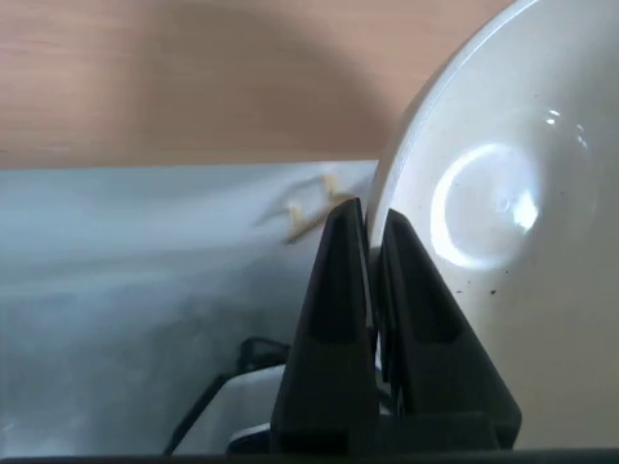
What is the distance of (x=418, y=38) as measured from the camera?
24.4 centimetres

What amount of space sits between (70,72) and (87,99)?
0.013m

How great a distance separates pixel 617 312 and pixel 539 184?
0.060 m

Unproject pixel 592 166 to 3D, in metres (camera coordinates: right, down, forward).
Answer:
(0.115, -0.026, 0.161)

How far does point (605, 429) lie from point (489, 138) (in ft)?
0.373

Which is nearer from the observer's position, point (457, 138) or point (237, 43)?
point (457, 138)

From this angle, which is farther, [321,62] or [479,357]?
[321,62]

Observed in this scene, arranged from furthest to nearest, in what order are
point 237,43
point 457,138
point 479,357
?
point 237,43 → point 457,138 → point 479,357

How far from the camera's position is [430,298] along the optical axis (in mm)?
87

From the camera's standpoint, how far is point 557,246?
0.552 feet

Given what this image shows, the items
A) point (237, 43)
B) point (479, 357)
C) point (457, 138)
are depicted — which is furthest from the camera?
point (237, 43)

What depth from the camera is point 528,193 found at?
0.542ft

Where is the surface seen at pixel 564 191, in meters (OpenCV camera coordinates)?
(0.105, -0.017, 0.165)

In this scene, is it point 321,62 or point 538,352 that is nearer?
point 538,352

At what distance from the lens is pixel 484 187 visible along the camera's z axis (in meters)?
0.162

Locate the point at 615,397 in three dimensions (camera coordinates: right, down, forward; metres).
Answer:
(0.114, 0.062, 0.146)

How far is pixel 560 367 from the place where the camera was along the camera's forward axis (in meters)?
0.156

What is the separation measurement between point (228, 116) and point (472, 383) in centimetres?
15.5

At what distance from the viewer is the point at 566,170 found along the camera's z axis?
0.534 feet

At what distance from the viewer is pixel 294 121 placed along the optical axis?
0.199m

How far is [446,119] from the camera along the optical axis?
140mm

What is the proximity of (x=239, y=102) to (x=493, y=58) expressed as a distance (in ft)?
0.359

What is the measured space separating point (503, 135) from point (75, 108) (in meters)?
0.165
